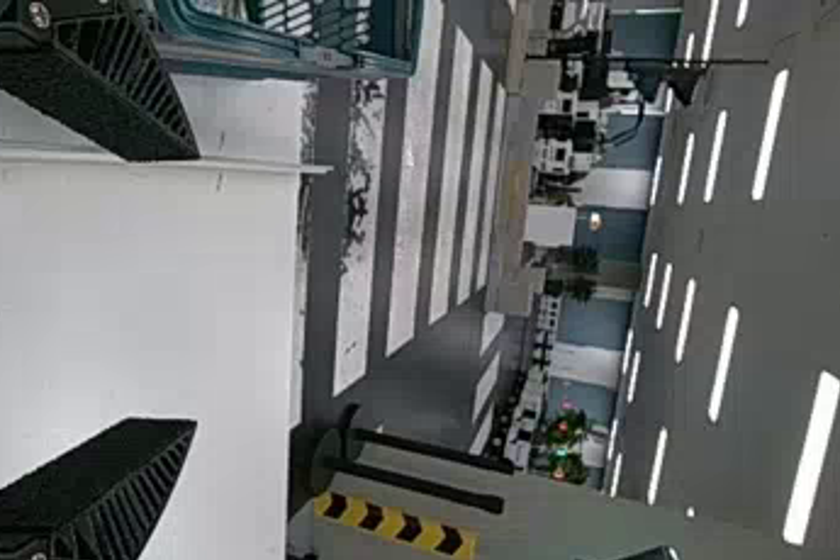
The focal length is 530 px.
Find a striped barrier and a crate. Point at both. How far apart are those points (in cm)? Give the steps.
Striped barrier: at (444, 541), depth ≈ 236.9 cm
Crate: at (327, 32), depth ≈ 45.0 cm
Difference in the image plane ≈ 139.5 cm
Depth difference = 236.9 − 45.0 = 191.9 cm
Straight-line distance = √(difference in the image plane² + depth difference²) = √(139.5² + 191.9²) = 237.2 cm
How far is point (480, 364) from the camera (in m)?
6.92
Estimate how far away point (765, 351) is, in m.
4.55
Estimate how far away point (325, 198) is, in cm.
227.6
